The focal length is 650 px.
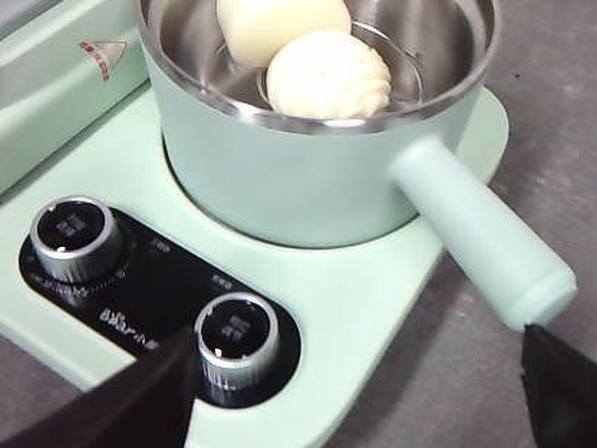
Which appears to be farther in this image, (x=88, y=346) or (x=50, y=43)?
(x=50, y=43)

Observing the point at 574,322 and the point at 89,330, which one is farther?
the point at 574,322

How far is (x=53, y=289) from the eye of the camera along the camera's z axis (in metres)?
0.286

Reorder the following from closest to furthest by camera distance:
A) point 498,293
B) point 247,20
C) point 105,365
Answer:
point 498,293, point 105,365, point 247,20

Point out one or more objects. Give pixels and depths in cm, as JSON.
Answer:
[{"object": "smooth bun", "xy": [280, 5], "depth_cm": 30.0}, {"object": "ribbed bun", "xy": [327, 75], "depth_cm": 27.9}]

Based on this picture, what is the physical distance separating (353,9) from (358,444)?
0.728 ft

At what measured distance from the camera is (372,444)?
30.8cm

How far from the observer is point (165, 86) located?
0.848 ft

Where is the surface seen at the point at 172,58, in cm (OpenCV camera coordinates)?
(-5.4, -7.2, 28.6)

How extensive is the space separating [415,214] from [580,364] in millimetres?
213

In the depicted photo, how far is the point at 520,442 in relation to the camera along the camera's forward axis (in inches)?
12.18

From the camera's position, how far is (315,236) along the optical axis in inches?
11.63

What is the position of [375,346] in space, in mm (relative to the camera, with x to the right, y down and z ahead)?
(33, 52, 277)

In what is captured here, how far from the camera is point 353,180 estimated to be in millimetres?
262

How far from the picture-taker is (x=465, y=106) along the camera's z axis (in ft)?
0.865

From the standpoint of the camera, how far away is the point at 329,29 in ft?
1.010

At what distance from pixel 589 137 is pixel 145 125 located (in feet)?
0.949

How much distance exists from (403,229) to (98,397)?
0.753ft
